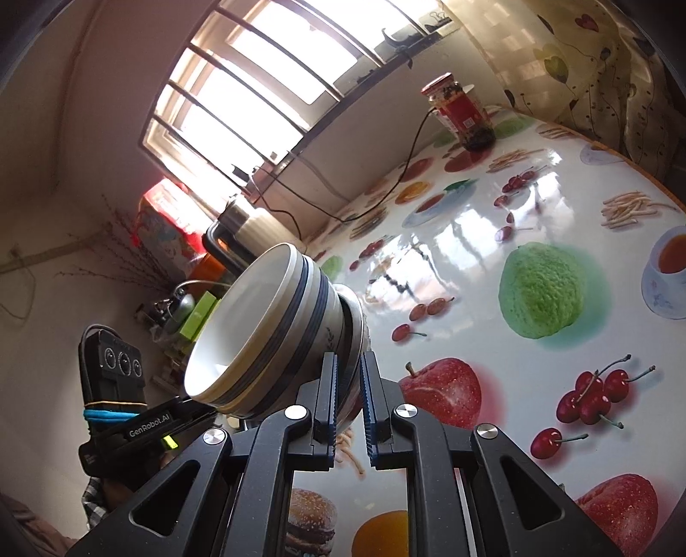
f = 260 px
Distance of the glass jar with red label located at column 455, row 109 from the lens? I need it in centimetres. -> It's 30.9 cm away.
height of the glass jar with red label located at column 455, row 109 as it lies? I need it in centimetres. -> I'd say 12.5 cm.
